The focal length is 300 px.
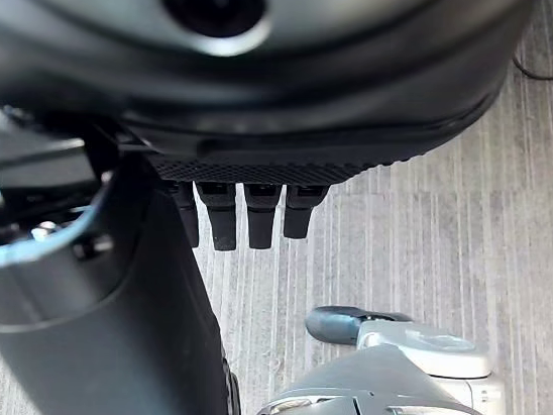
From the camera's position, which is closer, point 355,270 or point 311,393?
point 311,393

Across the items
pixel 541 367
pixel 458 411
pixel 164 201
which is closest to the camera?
pixel 164 201

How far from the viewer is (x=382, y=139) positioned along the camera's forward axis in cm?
6.7

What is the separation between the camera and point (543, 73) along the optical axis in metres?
0.624

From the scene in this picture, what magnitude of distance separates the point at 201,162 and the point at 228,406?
7.9cm

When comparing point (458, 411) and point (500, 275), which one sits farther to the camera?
point (500, 275)

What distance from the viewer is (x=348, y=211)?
0.652 m

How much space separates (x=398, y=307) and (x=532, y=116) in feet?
1.476

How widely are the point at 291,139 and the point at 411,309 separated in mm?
628

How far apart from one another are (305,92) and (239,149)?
18mm

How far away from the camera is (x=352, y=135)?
0.064 m

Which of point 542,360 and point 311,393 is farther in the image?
point 542,360

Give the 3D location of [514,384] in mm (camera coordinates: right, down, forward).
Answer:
(416, 310, 543)

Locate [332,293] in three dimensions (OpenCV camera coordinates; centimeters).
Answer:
(11.5, 17.8, 63.0)

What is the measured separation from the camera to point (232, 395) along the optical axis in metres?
0.107

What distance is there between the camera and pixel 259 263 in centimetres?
67.4

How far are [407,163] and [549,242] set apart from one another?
0.926 ft

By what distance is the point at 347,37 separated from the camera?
4.6 centimetres

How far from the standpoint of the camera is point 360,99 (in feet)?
0.180

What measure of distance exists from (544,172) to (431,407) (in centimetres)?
63.3

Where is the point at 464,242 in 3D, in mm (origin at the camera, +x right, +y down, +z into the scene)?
(357, 68, 598)

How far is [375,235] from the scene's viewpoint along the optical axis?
632mm

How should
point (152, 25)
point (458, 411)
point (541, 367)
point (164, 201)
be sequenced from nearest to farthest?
point (152, 25), point (164, 201), point (458, 411), point (541, 367)
